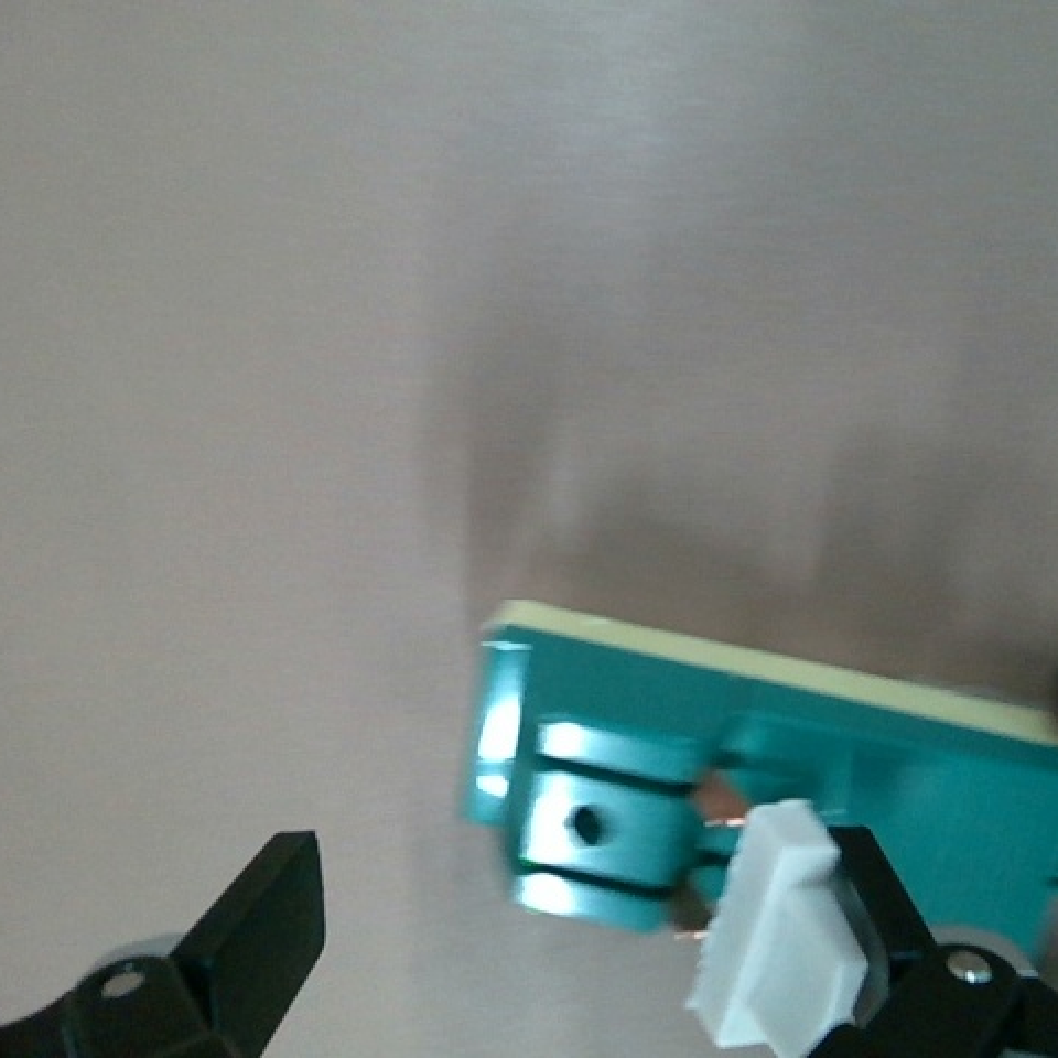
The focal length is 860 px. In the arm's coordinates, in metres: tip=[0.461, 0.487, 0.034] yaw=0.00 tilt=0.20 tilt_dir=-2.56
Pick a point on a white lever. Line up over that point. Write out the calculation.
White lever: at (774, 937)
Spot straight below the gripper: (572, 842)
Offset right in the image ≈ 0.038 m
Offset up in the image ≈ 0.001 m
Image right, in the arm's axes = (cos(yaw), sin(yaw)) = (cos(0.00), sin(0.00)) = (1.000, 0.000)
Image up, in the arm's axes = (-sin(yaw), cos(yaw)) = (0.000, 1.000)
Move = offset right × image right + offset up × image up = 0.038 × (1.000, 0.000) + 0.001 × (0.000, 1.000) = (0.038, 0.001) m
New position = tip + move = (0.461, 0.487) + (0.038, 0.001) = (0.499, 0.488) m
Distance to move = √(0.038² + 0.001²) = 0.038 m
Lined up already (within 0.02 m)? 0.038 ≥ 0.02, so no
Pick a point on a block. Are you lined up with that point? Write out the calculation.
Block: at (801, 761)
Spot straight below the gripper: (572, 842)
Offset right in the image ≈ 0.043 m
Offset up in the image ≈ 0.019 m
Image right, in the arm's axes = (cos(yaw), sin(yaw)) = (cos(0.00), sin(0.00)) = (1.000, 0.000)
Image up, in the arm's axes = (-sin(yaw), cos(yaw)) = (0.000, 1.000)
Move = offset right × image right + offset up × image up = 0.043 × (1.000, 0.000) + 0.019 × (0.000, 1.000) = (0.043, 0.019) m
New position = tip + move = (0.461, 0.487) + (0.043, 0.019) = (0.504, 0.506) m
Distance to move = √(0.043² + 0.019²) = 0.047 m
Lined up (within 0.02 m)? 0.047 ≥ 0.02, so no
